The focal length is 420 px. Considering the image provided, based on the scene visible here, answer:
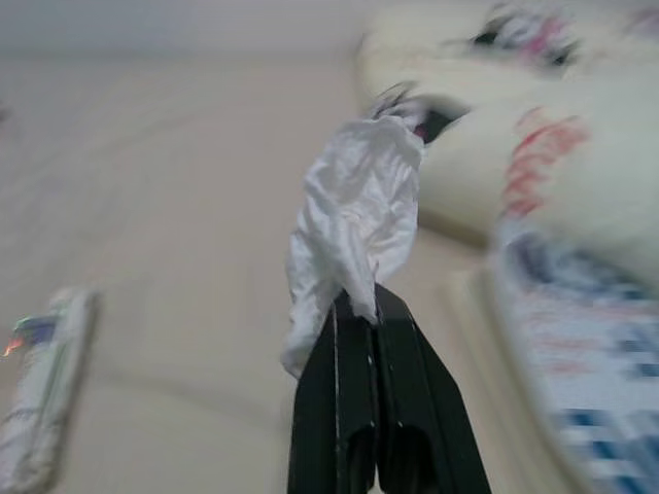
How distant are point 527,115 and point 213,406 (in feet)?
1.077

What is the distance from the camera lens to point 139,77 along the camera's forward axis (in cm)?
79.0

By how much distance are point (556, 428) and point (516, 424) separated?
0.041 m

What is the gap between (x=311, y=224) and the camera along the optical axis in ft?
0.369

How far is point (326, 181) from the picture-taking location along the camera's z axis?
0.387 ft

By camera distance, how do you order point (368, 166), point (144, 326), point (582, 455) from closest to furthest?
1. point (368, 166)
2. point (582, 455)
3. point (144, 326)

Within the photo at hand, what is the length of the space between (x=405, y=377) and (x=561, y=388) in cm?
19.6

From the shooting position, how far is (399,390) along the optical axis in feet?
0.227

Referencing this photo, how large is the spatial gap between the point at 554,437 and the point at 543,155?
8.36 inches

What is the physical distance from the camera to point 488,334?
0.290 metres

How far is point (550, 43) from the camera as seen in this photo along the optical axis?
708mm

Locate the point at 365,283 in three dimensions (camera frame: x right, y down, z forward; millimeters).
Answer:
(7, 8, 87)

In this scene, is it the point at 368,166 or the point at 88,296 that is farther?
the point at 88,296

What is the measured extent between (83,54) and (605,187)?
0.986 m

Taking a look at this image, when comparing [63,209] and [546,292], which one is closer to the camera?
[546,292]

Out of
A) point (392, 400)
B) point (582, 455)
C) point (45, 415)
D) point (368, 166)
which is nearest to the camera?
point (392, 400)

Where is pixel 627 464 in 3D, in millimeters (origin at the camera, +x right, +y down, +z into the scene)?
(140, 104, 197)

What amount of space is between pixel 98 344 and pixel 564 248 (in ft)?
1.133

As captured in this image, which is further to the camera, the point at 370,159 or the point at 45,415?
the point at 45,415

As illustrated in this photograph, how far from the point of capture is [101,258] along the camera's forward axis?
37.1cm

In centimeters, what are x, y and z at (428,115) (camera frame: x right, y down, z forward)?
(11.0, -14.0, 46.2)

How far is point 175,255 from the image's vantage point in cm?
37.4

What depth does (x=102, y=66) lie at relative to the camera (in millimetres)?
834
